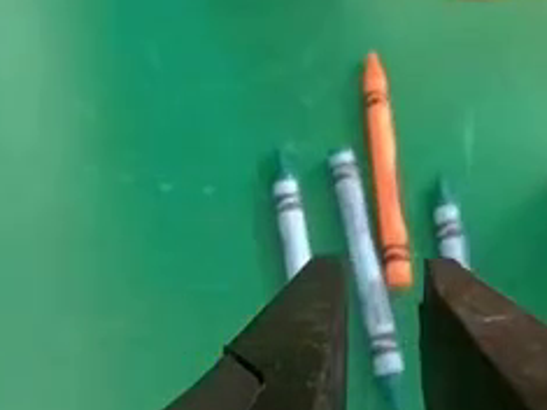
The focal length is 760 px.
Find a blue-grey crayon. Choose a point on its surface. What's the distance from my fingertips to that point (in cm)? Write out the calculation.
Where the fingertips would meet: pixel (400, 296), depth ≈ 10.9 cm
Blue-grey crayon: pixel (343, 161), depth ≈ 26.5 cm
Forward = object depth − fingertip depth = 26.5 − 10.9 = 15.6 cm
Right of the fingertips ≈ -0.5 cm
Down from the fingertips ≈ -2.0 cm
Distance = √(forward² + right² + down²) = √(15.6² + (-0.5)² + (-2.0)²) = 15.7 cm
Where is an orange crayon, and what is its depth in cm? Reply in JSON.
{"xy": [373, 80], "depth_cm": 28.3}
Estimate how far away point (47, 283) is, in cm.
23.7
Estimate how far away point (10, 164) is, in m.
0.253
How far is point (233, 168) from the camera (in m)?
0.266
